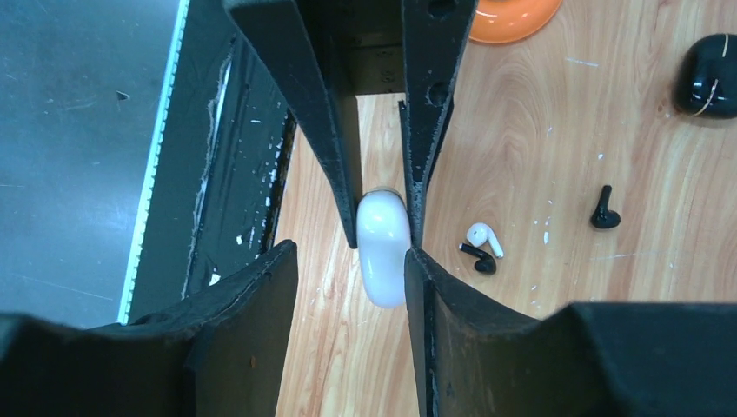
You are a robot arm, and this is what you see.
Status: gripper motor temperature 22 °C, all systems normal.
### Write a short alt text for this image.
A black robotic gripper holding a white rounded case near scattered earbuds on a wood-grain surface.

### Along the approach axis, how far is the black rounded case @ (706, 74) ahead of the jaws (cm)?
13.6 cm more.

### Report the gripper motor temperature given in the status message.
22 °C

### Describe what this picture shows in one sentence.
A black gripper holds a glossy white rounded object above a wood-grain surface with black and white earbuds, a black rounded object and part of an orange item nearby, next to a dark panel on the left.

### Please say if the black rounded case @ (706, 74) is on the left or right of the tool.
The answer is right.

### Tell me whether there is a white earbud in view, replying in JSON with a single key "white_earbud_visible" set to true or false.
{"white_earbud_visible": true}

